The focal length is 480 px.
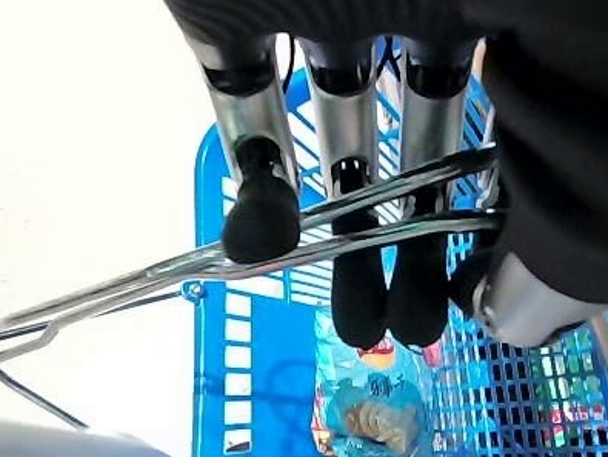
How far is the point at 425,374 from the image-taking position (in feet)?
1.265

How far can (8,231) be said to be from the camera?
0.717 m

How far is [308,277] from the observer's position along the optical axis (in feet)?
1.370

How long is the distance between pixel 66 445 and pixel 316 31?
0.147 meters

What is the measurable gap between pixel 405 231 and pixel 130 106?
2.759ft

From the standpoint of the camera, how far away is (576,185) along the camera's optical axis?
0.061 m

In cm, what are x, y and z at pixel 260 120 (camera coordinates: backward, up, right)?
(-11.7, 2.4, -0.9)

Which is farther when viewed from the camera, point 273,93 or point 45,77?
point 45,77

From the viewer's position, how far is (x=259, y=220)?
0.102 metres

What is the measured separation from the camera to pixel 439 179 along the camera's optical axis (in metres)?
0.114

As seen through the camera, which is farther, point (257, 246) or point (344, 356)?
point (344, 356)

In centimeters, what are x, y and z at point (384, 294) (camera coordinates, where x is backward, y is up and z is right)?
(-13.1, -1.8, 2.2)

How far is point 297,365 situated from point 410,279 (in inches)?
11.51

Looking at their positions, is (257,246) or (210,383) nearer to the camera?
(257,246)

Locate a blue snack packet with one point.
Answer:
[365,451]

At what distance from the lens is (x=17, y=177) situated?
76.4 cm

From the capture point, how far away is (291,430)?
370mm

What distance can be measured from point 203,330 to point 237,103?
25.2 centimetres
